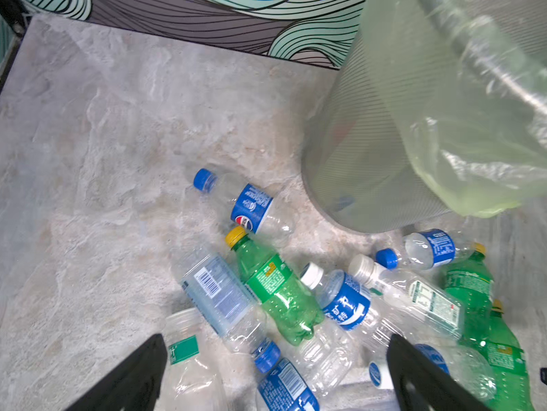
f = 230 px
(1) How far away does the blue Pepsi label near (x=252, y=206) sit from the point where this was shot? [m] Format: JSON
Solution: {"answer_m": 0.310}
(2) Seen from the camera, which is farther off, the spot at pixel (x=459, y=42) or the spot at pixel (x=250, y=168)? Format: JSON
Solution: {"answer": "spot at pixel (x=250, y=168)"}
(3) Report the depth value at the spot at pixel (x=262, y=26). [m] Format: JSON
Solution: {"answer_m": 0.465}
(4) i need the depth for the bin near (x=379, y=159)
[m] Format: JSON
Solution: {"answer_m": 0.252}
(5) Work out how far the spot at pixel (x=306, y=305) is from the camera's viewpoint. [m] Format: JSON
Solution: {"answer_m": 0.283}
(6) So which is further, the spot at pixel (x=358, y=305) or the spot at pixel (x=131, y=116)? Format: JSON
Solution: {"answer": "spot at pixel (x=131, y=116)"}
